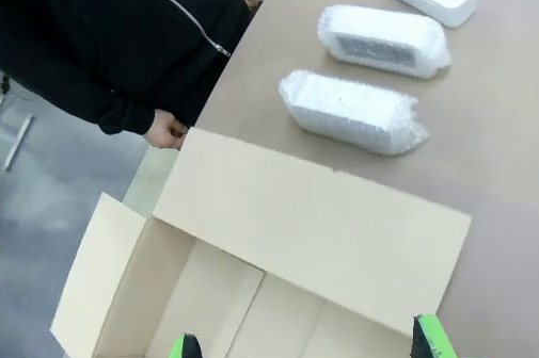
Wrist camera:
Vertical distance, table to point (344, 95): 7.8 centimeters
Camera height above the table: 46.2 centimeters
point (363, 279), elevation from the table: 11.1 centimeters
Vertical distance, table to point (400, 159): 0.0 centimeters
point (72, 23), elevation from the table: 20.4 centimeters
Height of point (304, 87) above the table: 7.9 centimeters
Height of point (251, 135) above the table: 0.0 centimeters
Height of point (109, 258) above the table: 10.6 centimeters
